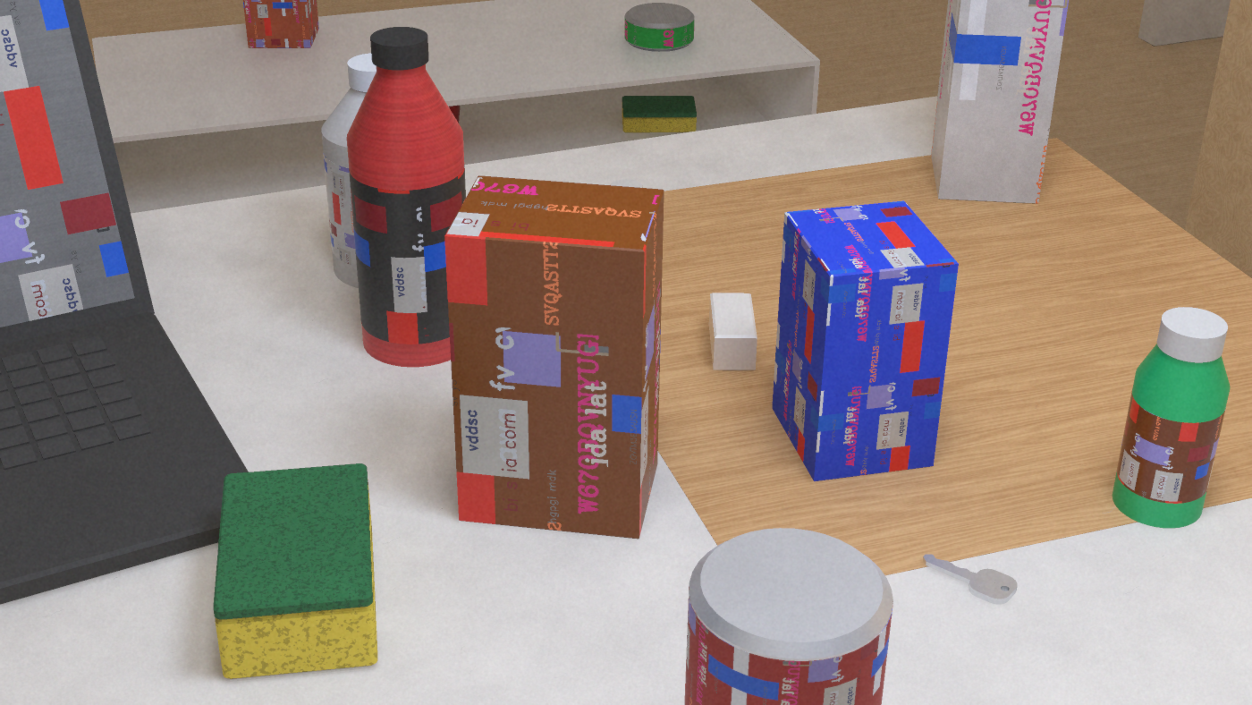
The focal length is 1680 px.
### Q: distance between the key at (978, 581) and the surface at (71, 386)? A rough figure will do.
49 cm.

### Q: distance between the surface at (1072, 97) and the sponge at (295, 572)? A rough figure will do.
322 cm.

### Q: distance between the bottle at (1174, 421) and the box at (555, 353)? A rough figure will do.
29 cm.

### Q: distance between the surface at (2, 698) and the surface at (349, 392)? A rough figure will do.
27 cm.

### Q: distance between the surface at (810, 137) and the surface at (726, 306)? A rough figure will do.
31 cm.

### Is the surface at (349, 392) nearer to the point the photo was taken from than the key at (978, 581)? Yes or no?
No.

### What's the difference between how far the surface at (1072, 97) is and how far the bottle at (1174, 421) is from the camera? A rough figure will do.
288 cm.

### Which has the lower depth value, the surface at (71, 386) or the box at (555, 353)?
The box at (555, 353).

